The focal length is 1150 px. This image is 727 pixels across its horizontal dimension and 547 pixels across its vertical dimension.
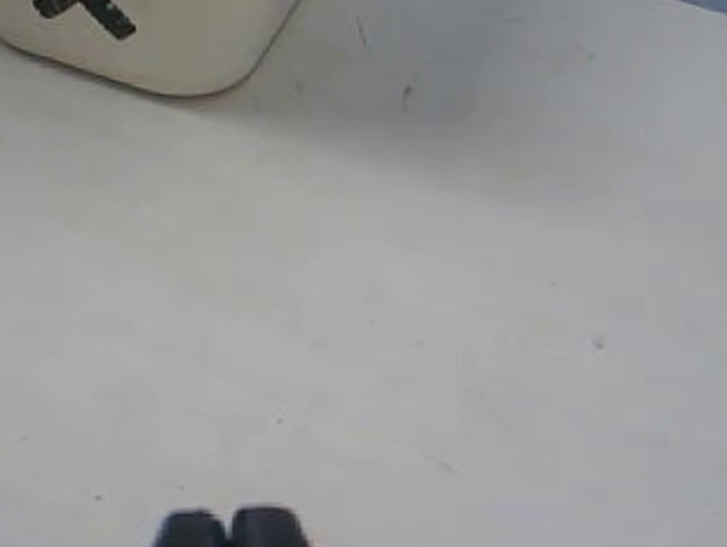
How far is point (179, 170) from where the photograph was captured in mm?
540

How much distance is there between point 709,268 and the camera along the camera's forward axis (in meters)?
0.557

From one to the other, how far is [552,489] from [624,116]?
0.258 meters

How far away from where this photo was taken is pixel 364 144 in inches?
22.82

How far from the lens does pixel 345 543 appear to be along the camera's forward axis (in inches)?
16.21

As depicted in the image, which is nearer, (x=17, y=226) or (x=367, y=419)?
(x=367, y=419)

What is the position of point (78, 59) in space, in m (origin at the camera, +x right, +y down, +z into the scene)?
(-0.142, -0.107, 0.568)

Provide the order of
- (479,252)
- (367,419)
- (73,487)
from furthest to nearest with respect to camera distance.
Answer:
(479,252) > (367,419) > (73,487)

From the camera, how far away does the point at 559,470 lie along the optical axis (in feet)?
1.494

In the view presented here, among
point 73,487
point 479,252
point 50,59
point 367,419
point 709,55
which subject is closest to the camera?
point 73,487

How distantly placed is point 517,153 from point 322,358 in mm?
180

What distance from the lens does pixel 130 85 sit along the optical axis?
22.78 inches

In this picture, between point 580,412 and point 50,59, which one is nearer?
point 580,412

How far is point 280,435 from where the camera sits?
1.443ft

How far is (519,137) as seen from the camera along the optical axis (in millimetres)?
605

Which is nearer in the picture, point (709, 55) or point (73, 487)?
point (73, 487)

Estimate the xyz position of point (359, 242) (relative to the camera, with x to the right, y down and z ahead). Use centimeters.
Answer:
(-0.2, -1.4, 52.7)

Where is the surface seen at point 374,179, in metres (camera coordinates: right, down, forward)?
(0.005, -0.045, 0.561)

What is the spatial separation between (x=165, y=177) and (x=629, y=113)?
0.257 m

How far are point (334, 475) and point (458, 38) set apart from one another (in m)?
0.316

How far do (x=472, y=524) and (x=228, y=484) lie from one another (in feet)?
0.295

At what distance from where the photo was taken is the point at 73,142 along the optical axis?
541mm

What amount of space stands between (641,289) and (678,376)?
5.0 centimetres
